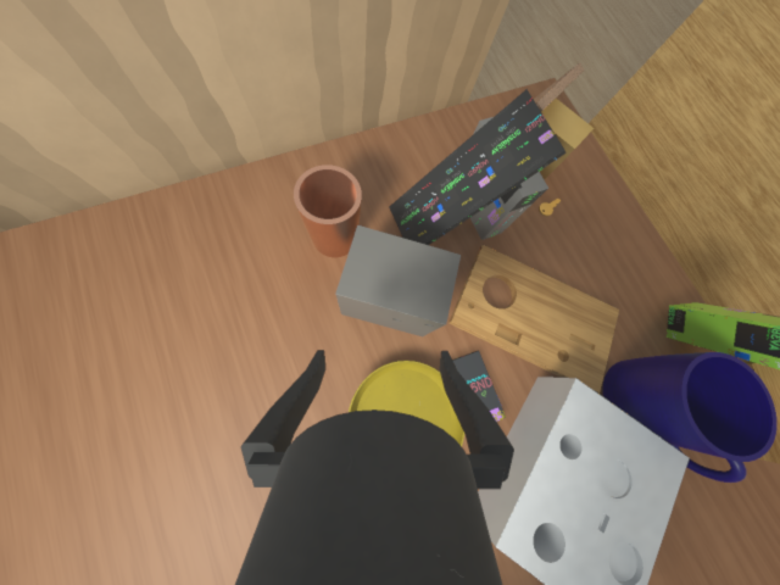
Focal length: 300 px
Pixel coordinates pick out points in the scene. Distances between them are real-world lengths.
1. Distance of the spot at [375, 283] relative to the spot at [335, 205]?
~14 cm.
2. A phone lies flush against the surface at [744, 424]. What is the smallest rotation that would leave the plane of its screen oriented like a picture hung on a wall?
~1 deg.
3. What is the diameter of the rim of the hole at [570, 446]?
~2 cm.
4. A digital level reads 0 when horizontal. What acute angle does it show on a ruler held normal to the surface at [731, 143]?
~0 deg.
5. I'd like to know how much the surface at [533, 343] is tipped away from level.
~0 deg.
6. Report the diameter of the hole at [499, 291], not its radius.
~4 cm.
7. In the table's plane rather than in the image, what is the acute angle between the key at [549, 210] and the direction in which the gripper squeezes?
~51 deg.
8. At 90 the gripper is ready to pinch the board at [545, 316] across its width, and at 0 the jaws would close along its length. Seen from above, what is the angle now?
~25 deg.
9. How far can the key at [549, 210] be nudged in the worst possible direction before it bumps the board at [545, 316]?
~9 cm.
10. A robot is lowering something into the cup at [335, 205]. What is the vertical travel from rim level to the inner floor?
~9 cm.
